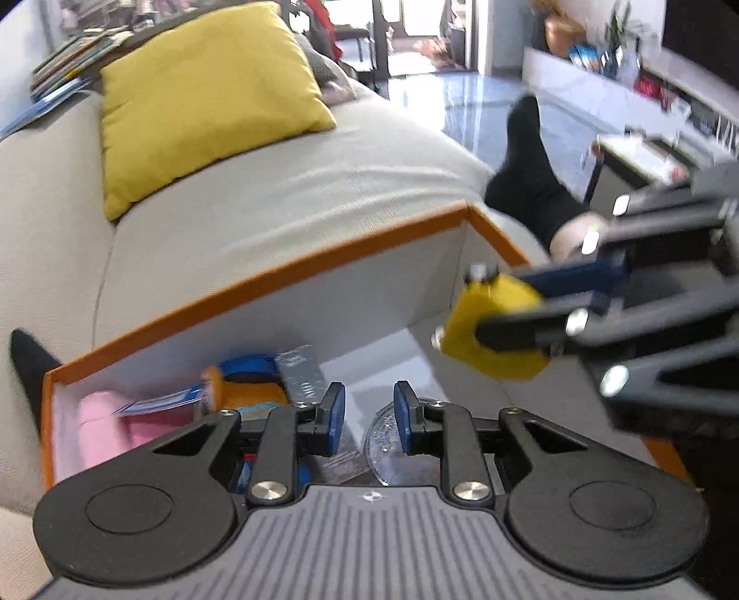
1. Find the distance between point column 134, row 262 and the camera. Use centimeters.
Roughly 41.5 cm from the viewpoint.
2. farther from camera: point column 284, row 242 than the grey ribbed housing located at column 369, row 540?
yes
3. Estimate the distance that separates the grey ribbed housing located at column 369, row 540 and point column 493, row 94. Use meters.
They're about 2.530 m apart.
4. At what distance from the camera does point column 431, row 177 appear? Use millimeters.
Looks like 447 mm.
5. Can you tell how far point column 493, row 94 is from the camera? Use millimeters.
About 1917 mm.
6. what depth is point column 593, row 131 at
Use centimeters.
Somewhere near 156.6 cm.
